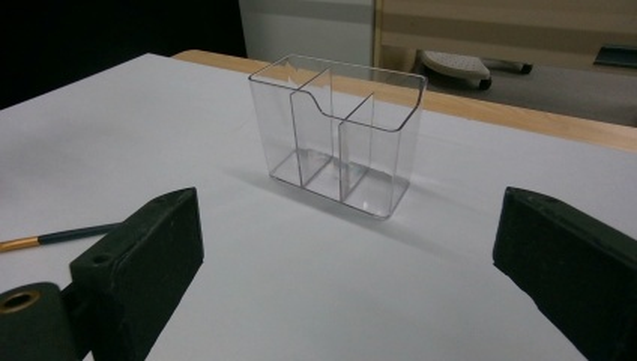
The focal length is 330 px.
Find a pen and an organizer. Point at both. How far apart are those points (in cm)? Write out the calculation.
Pen: at (78, 233), depth ~ 27.2 cm
Organizer: at (347, 158), depth ~ 24.7 cm
Difference in the image plane ~ 23.2 cm
Depth difference = 27.2 - 24.7 = 2.5 cm
Distance = sqrt(difference in the image plane**2 + depth difference**2) = sqrt(23.2**2 + 2.5**2) = 23.3 cm
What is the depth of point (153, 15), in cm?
122.7
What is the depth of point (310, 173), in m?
0.283
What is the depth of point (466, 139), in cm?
34.8
